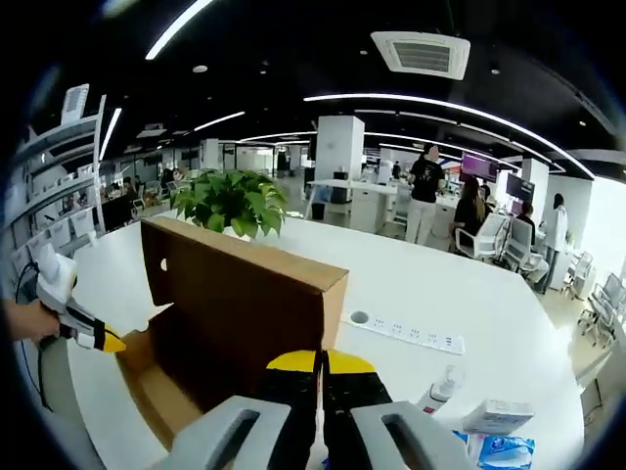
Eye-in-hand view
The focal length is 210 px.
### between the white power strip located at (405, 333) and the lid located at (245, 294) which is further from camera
the white power strip

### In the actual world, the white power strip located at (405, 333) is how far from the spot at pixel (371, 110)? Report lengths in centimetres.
539 cm

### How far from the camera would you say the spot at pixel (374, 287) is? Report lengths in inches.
22 in

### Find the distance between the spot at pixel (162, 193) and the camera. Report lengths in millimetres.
4064 mm

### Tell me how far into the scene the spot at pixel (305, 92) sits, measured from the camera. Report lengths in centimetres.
325 cm

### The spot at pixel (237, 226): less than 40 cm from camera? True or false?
false

